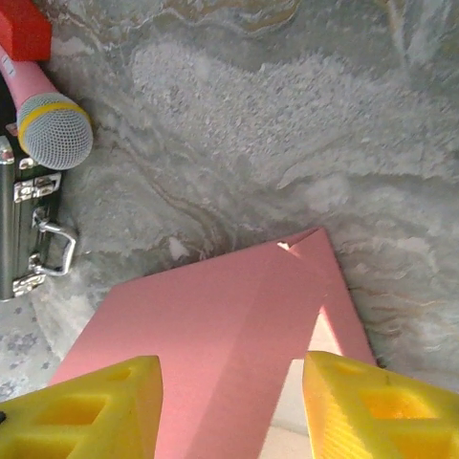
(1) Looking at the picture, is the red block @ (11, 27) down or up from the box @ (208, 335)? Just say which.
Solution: up
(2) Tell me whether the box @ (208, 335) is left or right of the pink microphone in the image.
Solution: right
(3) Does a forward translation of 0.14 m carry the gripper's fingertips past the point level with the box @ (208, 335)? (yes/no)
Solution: yes
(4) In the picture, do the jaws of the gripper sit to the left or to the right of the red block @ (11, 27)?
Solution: right
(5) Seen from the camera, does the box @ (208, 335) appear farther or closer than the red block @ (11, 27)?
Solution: closer
